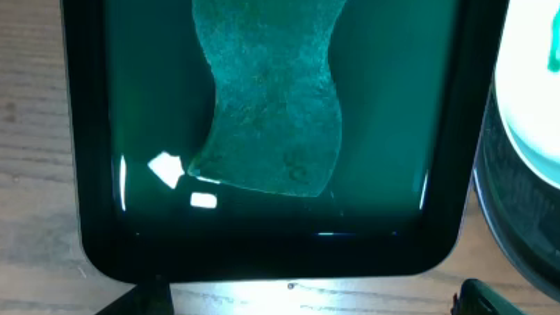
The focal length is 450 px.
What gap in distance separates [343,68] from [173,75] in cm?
8.6

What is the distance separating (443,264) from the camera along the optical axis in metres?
0.29

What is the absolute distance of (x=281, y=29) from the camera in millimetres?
196

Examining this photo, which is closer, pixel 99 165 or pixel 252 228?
pixel 99 165

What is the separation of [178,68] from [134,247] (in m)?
0.10

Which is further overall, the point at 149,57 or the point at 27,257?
the point at 27,257

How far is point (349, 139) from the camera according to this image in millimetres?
245

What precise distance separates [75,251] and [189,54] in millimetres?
128

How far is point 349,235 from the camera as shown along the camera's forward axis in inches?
10.38

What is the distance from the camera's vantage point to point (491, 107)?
247mm

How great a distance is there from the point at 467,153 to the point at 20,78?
223mm

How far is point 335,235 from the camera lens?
0.26 m

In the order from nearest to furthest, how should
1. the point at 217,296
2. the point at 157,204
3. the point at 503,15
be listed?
the point at 503,15, the point at 157,204, the point at 217,296

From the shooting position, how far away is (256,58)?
20.1 centimetres

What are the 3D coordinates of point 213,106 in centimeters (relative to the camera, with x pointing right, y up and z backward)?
(-3.3, 2.6, -23.1)

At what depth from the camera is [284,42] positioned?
198 mm

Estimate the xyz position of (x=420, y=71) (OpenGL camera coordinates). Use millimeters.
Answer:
(75, 46, -236)

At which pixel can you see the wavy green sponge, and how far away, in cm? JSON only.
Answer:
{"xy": [271, 79], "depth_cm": 20.4}
